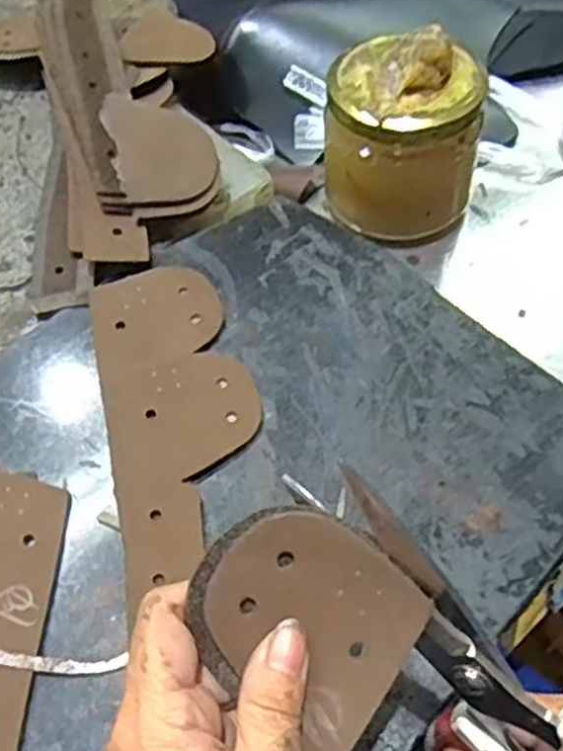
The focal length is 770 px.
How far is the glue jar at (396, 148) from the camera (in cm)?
42.4
